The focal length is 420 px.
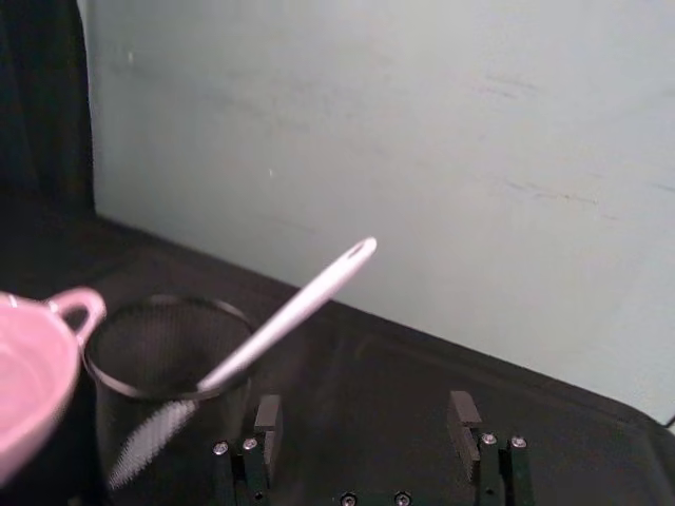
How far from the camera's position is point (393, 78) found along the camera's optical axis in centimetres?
67.9

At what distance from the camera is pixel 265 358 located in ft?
1.289

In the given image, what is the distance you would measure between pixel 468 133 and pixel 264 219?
1.387 ft

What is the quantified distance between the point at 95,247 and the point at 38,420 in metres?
0.329

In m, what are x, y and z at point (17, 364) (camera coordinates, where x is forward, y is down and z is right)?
(0.278, 0.075, -0.216)

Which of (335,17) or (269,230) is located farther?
(269,230)

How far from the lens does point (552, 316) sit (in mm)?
742

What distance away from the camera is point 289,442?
0.313 m

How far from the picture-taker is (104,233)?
52.3cm

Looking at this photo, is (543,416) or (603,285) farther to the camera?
(603,285)

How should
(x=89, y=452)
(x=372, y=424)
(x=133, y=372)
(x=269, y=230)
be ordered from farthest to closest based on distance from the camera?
(x=269, y=230) > (x=372, y=424) > (x=89, y=452) > (x=133, y=372)

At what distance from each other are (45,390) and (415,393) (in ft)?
0.948

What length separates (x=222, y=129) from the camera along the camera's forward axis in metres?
0.805

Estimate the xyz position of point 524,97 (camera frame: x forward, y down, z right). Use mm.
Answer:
(633, -240, 288)

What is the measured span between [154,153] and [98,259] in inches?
18.54

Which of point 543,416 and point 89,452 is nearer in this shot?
point 89,452

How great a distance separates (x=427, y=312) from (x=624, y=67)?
1.640 feet

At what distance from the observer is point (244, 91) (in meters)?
0.764

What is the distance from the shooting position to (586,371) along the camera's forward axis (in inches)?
29.83

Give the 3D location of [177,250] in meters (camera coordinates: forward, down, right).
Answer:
(0.524, -0.004, -0.202)

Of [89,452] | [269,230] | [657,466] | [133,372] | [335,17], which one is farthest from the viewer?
[269,230]

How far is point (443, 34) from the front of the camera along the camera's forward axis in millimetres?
634

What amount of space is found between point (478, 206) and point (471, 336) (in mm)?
261
